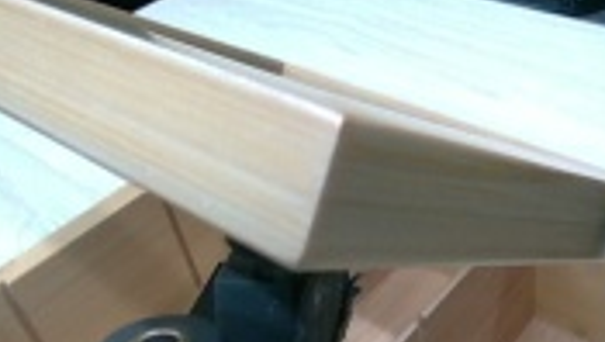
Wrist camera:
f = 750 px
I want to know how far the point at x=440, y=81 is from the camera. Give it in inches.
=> about 19.1 in
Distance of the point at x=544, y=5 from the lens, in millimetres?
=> about 1788 mm
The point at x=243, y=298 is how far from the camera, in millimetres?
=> about 74 mm
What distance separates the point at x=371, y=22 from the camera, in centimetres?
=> about 56.9 cm
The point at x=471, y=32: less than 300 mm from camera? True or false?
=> false
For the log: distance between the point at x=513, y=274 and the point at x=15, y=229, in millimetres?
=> about 293 mm
